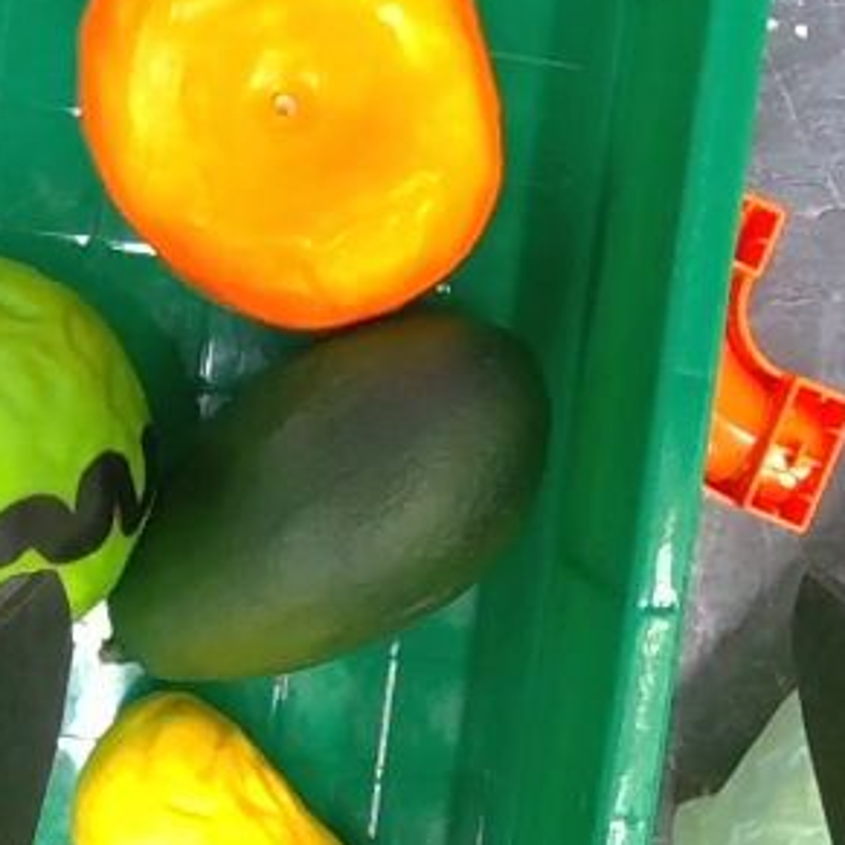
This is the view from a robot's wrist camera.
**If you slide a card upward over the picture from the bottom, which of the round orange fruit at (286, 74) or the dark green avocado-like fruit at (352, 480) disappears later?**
The round orange fruit.

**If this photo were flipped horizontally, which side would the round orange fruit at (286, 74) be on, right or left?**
Right.

